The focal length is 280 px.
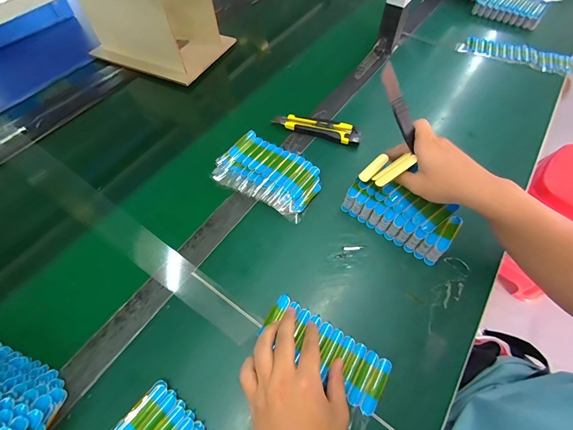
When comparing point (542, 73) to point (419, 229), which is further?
point (542, 73)

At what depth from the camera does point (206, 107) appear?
79.9cm

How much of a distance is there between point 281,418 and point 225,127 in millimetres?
732

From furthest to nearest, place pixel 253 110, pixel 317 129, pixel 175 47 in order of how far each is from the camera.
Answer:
1. pixel 253 110
2. pixel 175 47
3. pixel 317 129

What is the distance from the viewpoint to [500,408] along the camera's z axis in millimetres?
317

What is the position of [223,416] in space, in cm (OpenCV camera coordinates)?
(-7.1, 22.8, 32.2)

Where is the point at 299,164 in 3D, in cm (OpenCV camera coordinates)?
(2.0, -8.0, 45.1)

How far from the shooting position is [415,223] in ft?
1.32

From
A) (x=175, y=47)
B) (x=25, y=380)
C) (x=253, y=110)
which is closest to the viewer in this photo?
(x=25, y=380)

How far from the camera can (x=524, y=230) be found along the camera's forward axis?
0.33 metres

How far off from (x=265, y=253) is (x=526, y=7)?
0.96 m

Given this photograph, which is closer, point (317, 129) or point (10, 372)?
point (10, 372)

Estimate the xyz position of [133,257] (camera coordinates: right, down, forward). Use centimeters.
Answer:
(-17.7, 4.9, 32.8)

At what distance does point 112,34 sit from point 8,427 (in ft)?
2.37

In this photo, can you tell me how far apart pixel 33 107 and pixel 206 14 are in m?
0.56

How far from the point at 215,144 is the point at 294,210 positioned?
47.8cm

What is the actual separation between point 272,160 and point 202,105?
447mm

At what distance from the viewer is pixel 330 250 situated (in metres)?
0.42

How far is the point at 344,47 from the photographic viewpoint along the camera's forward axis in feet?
2.10

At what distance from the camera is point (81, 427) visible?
408mm

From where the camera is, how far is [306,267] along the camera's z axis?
401mm

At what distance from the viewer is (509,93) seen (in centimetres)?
62.0

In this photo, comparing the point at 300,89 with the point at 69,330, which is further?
the point at 69,330
